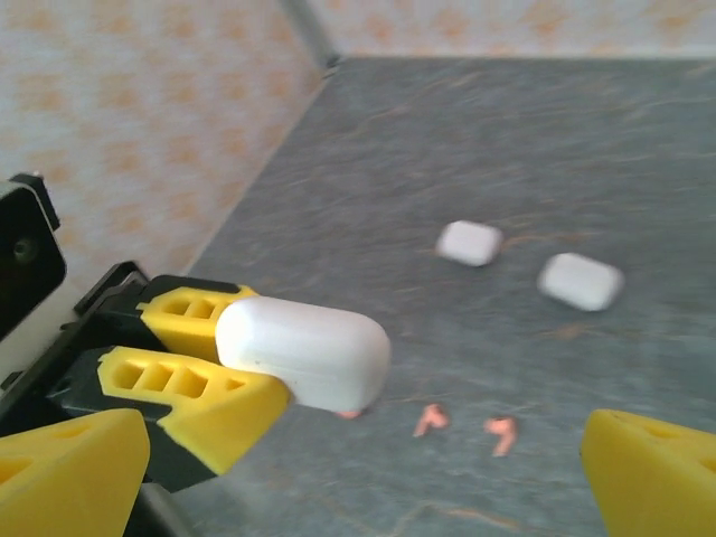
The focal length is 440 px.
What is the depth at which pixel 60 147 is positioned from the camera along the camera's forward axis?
0.597 metres

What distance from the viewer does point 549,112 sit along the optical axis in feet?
1.717

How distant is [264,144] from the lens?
2.729ft

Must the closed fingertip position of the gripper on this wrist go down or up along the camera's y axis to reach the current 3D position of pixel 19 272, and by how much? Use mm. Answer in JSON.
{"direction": "up", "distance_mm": 33}

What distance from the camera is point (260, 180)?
28.91 inches

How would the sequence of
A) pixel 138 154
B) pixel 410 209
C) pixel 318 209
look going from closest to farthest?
pixel 410 209 < pixel 318 209 < pixel 138 154

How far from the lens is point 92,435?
3.00 inches

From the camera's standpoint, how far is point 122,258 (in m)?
0.703

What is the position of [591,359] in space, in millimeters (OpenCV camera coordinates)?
(195, 81, 371)

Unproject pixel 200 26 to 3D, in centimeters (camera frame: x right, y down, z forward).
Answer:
(-25.5, -37.7, 68.5)

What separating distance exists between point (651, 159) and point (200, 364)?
46.9 cm

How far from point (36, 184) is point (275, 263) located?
46.1 cm

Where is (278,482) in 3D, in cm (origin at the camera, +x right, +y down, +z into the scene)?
(-8.7, 22.5, 44.9)

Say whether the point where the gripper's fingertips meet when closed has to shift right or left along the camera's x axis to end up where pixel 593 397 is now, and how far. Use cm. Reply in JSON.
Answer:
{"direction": "right", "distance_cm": 18.9}

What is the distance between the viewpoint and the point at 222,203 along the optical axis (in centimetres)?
80.4

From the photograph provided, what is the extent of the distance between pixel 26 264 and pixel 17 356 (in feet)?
0.131

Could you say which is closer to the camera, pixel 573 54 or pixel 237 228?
pixel 573 54

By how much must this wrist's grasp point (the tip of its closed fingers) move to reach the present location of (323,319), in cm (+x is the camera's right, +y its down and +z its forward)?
(-1.3, -1.7, 5.3)

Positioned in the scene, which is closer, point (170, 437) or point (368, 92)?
point (170, 437)

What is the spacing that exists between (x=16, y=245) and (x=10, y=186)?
19 millimetres

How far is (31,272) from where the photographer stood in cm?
14.7

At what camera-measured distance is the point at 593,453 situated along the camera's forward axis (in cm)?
9.0

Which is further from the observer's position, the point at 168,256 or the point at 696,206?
the point at 168,256

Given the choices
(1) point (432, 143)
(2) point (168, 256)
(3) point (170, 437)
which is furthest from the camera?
(2) point (168, 256)

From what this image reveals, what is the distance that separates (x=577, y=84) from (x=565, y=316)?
0.303 meters

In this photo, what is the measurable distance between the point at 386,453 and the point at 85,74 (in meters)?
0.622

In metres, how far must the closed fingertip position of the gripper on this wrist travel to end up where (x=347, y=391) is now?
0.060
